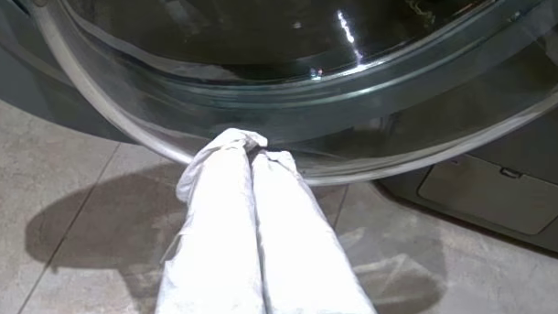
Could you tell me how far apart the spot at pixel (x=345, y=211) and the spot at pixel (x=69, y=215) really are?
38.9 centimeters.

camera to the spot at pixel (x=40, y=253) distance pls
75.4 centimeters.

Depth reading at the spot at pixel (x=345, y=211)?
86.5 centimeters.

What's the depth of the spot at pixel (x=68, y=199) in this frame?
80.7 centimeters.

What's the distance to the spot at pixel (x=69, y=215) from the camera position?
79.2 centimeters.

How far from the camera would you say the spot at pixel (x=413, y=254) is?
84.1 centimeters.

what depth is the spot at pixel (x=436, y=222) at
87.6 centimeters.

